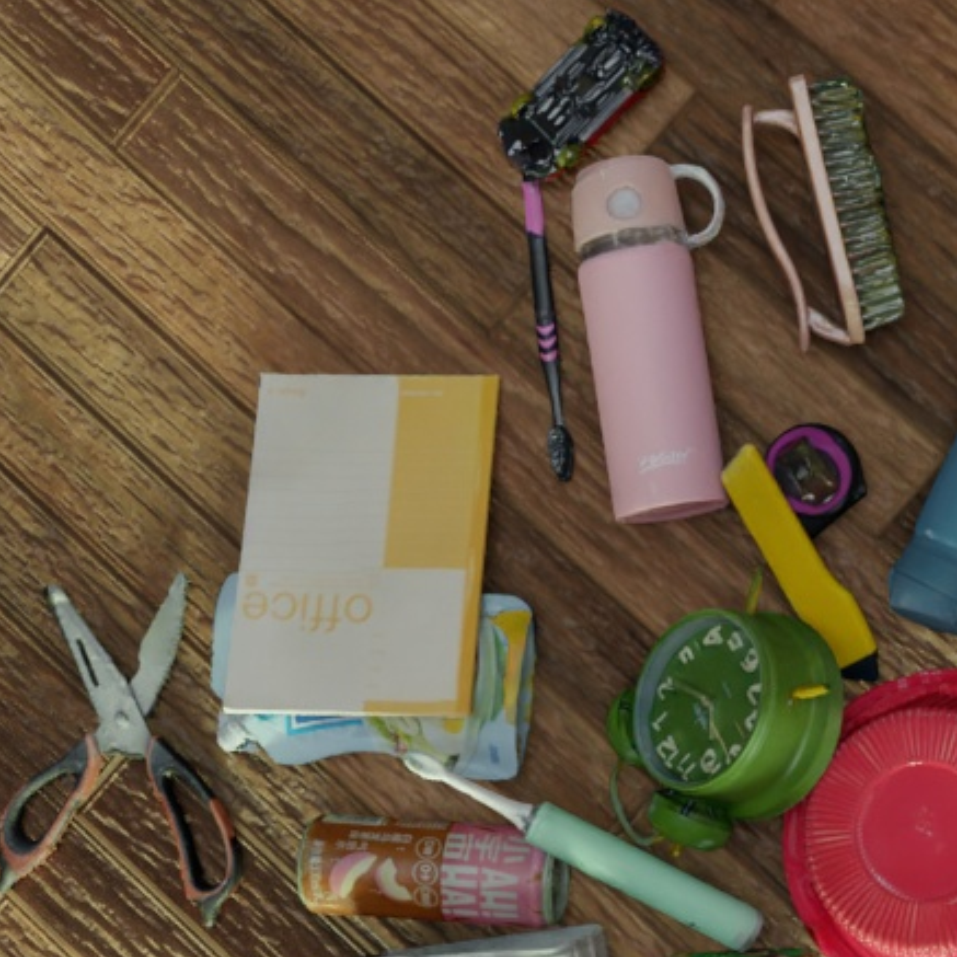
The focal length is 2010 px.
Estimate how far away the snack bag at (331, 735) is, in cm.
116.0
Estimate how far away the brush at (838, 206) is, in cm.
111.9
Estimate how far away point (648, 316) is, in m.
1.094
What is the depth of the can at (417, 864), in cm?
114.1
